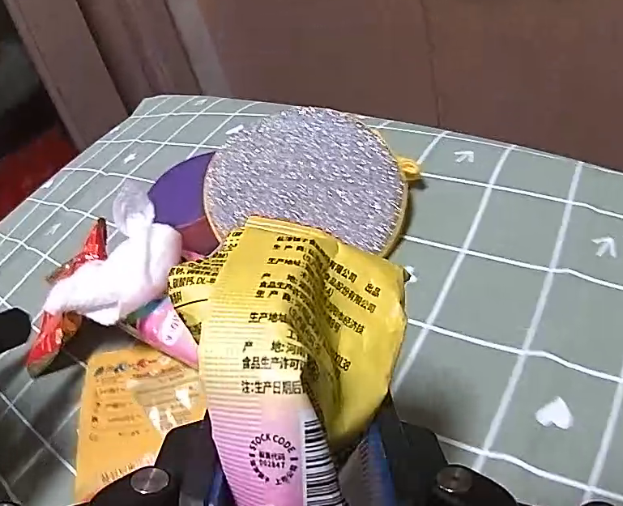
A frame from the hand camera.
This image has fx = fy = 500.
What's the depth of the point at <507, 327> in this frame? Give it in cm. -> 21.2 centimetres.
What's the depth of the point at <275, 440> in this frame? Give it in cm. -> 7.6 centimetres.
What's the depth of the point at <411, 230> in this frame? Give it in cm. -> 27.0 centimetres.
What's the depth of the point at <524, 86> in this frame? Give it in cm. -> 47.1 centimetres.
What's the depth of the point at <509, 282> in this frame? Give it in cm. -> 22.8 centimetres.
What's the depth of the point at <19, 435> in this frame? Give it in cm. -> 23.3 centimetres.
